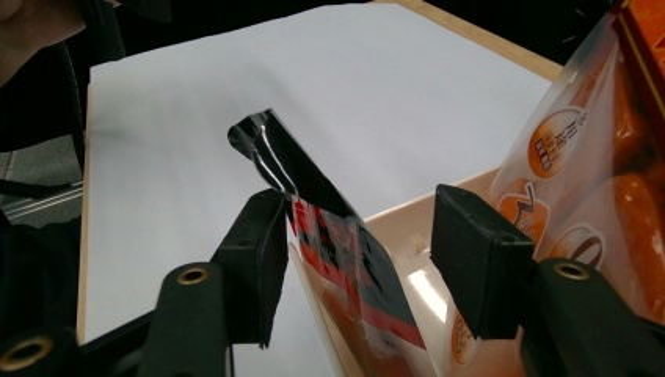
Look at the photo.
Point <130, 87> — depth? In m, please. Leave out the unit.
0.463
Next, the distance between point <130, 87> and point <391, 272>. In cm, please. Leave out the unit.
49.9
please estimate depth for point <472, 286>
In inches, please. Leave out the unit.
3.0
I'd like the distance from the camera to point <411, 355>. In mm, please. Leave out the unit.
89
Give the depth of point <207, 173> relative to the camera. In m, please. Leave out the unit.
0.335
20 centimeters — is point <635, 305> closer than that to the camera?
yep
